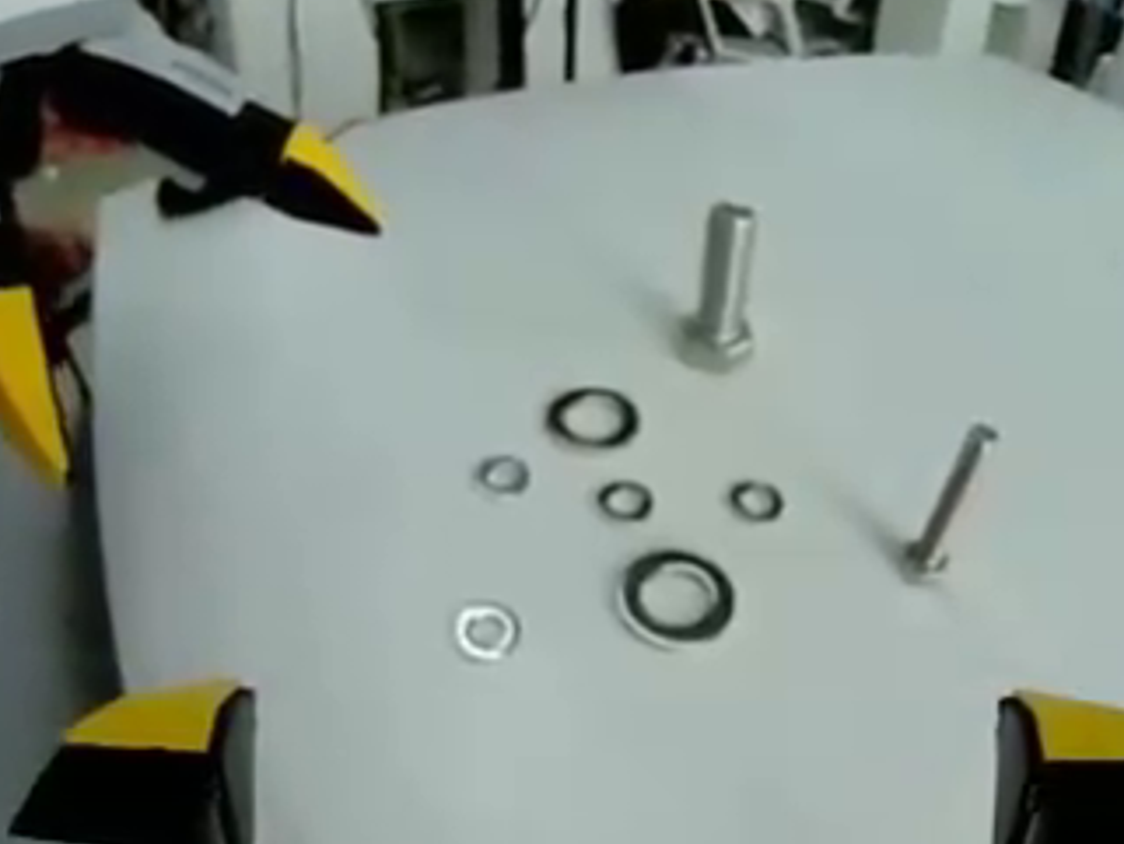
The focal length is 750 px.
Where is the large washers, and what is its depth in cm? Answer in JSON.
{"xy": [597, 418], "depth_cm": 28.0}
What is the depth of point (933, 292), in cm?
36.7
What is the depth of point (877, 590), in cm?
21.8
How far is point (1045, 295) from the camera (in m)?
0.37
